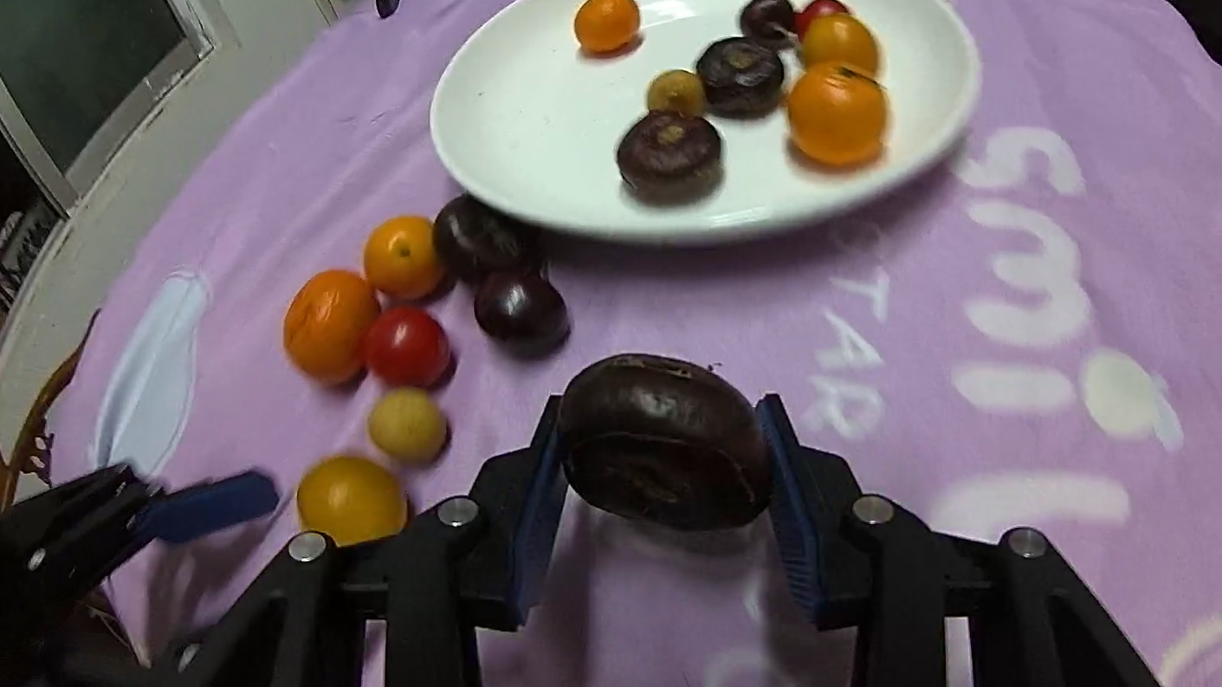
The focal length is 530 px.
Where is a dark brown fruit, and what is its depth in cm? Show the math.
Location: (668, 153)
Opposite edges: (617, 156), (721, 156)
Apparent size = 721 - 617 = 104 px
True size ≈ 3.8 cm
Depth = focal length · true size / apparent size = 530 · 3.8 / 104 = 19.4 cm
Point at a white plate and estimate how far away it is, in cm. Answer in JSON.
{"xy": [528, 118], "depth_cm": 24.9}
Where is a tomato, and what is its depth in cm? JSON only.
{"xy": [404, 345], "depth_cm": 15.7}
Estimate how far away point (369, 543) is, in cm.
7.1
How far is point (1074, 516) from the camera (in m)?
0.11
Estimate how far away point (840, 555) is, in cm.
6.9
